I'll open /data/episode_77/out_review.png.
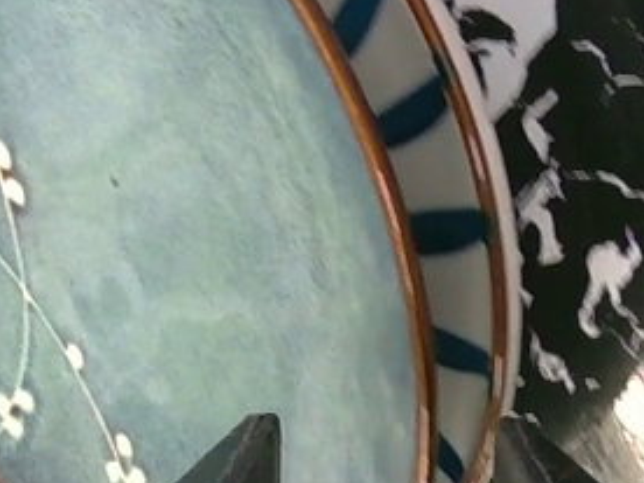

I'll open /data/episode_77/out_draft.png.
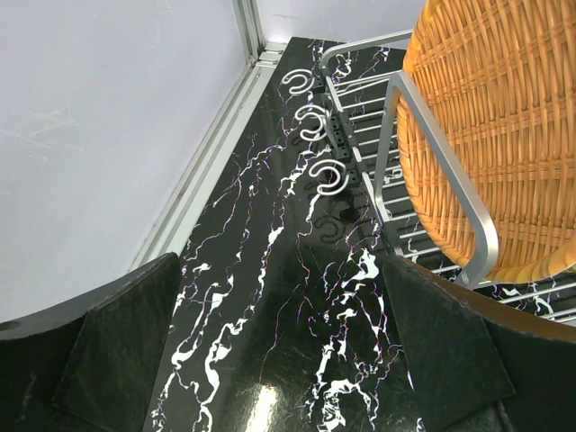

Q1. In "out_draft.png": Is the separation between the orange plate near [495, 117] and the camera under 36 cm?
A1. yep

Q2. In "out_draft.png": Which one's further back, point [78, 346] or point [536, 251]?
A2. point [536, 251]

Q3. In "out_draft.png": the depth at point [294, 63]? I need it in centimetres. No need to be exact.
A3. ~62 cm

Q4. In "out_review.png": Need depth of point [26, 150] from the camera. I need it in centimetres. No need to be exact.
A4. ~25 cm

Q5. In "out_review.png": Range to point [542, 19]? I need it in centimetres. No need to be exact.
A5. ~19 cm

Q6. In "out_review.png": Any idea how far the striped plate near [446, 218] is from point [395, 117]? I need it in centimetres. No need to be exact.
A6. ~2 cm

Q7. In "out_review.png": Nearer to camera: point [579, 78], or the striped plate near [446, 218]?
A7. the striped plate near [446, 218]

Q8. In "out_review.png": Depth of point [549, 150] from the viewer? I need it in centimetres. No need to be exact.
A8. ~19 cm

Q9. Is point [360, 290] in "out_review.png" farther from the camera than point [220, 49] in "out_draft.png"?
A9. nope

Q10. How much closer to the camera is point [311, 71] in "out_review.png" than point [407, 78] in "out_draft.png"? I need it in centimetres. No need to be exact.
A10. 9 cm

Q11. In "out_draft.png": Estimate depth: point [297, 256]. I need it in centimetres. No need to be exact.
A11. ~44 cm

